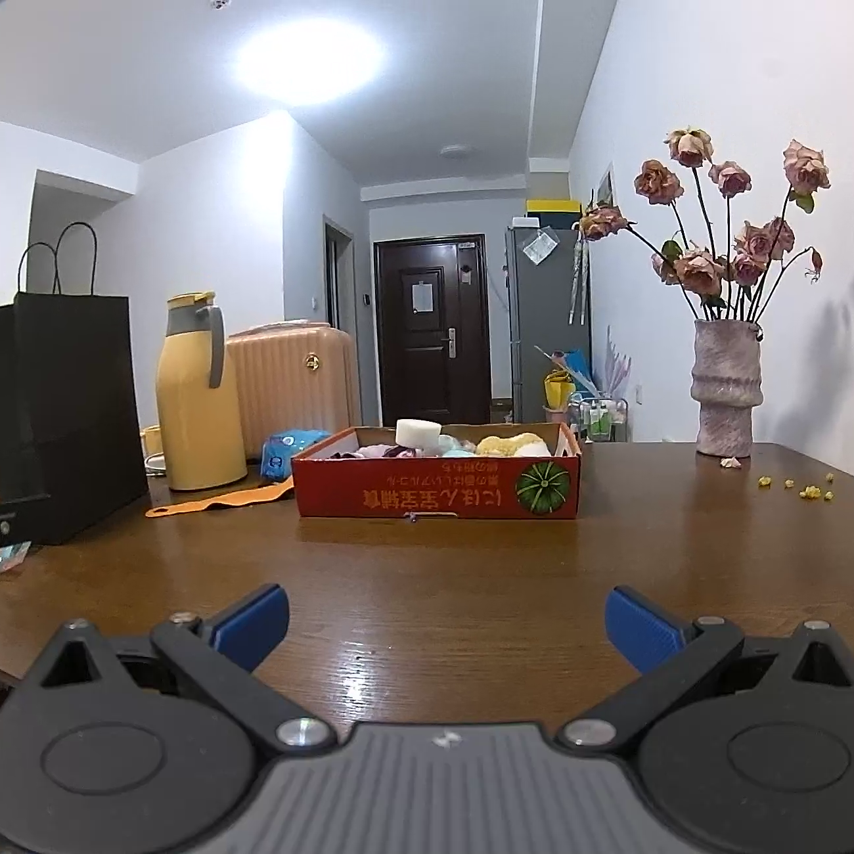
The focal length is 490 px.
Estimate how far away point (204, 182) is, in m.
2.67
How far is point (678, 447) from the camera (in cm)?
85.6
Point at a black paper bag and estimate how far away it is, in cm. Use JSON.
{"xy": [58, 404], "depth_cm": 47.7}
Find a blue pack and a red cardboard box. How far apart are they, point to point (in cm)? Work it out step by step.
Blue pack: at (270, 452), depth: about 73.6 cm
Red cardboard box: at (474, 487), depth: about 52.4 cm
Offset across the image: about 31.4 cm
Depth offset = 73.6 - 52.4 = 21.2 cm
Total distance = sqrt(offset across the image^2 + depth offset^2) = sqrt(31.4^2 + 21.2^2) = 37.9 cm
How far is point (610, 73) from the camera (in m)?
1.68
